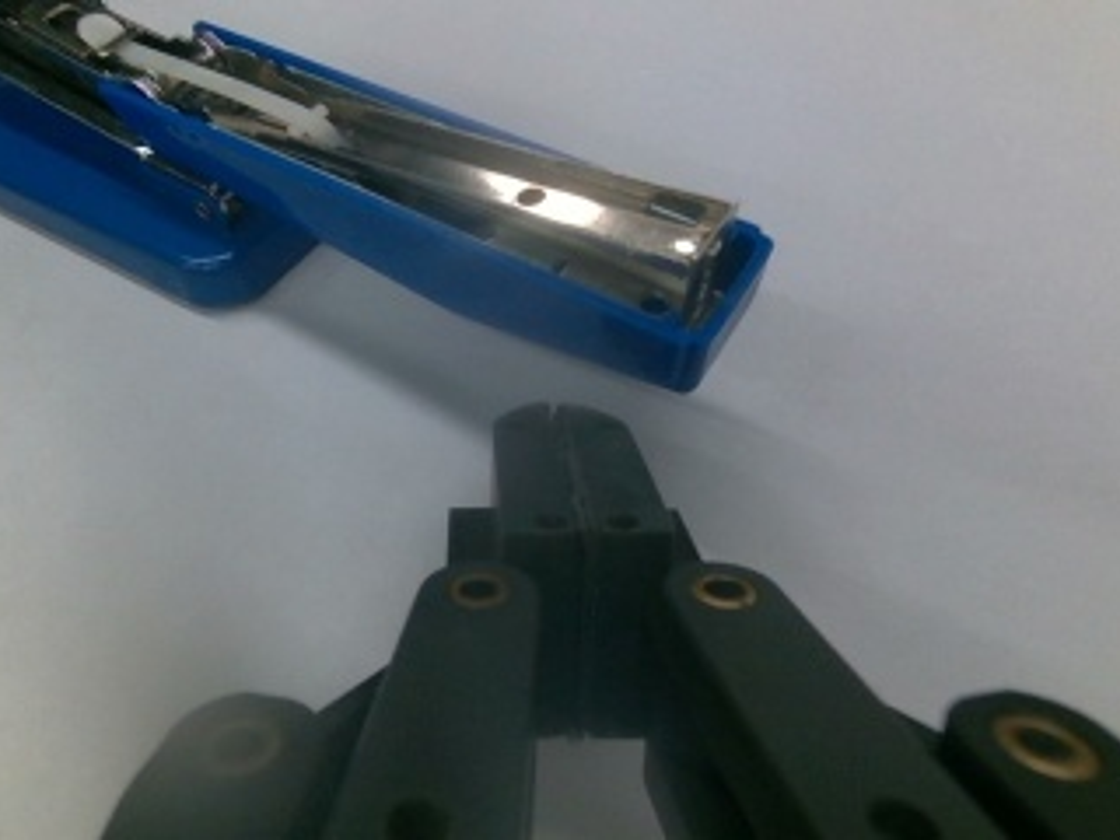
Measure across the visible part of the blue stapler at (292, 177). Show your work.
True span ~ 4.3 cm
Opposite edges: (251, 298), (329, 70)
Span in the image = sqrt((329 - 251)**2 + (298 - 70)**2) = 241 px
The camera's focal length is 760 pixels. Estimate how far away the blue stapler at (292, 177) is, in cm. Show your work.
Depth = focal length * true span / span in the image = 760 * 4.3 / 241 = 13.6 cm
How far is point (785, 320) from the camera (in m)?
0.140
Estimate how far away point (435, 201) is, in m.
0.111
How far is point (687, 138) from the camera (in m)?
0.169
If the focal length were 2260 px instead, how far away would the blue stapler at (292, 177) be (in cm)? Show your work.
Depth = focal length * true span / span in the image = 2260 * 4.3 / 241 = 40.3 cm
